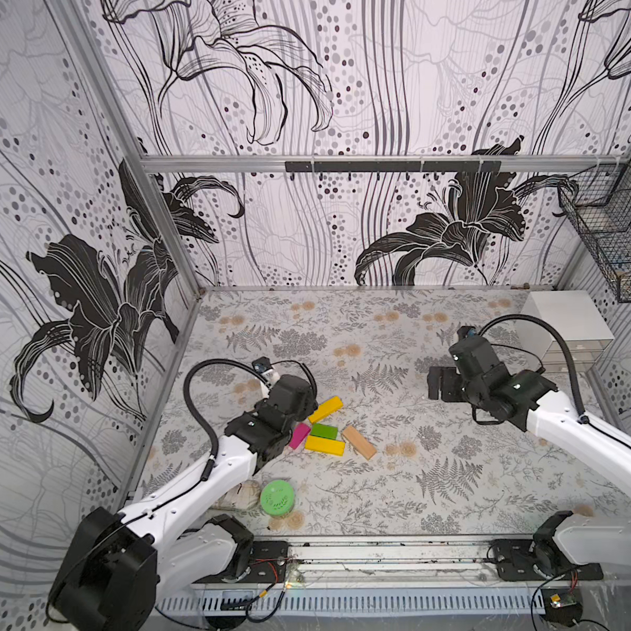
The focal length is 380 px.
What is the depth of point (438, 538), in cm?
78.5
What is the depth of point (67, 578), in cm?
41.5
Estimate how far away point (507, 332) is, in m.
1.13
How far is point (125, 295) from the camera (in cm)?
91.2
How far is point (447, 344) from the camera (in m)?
1.09
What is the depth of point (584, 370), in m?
1.04
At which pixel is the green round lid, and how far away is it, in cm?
(277, 497), 79.1 cm
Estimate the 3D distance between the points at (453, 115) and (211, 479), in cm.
87.2
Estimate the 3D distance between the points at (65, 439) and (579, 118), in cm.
128.0
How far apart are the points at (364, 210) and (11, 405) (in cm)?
85.6
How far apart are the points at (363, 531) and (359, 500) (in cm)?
6.0
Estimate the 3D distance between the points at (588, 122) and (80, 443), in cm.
130.4
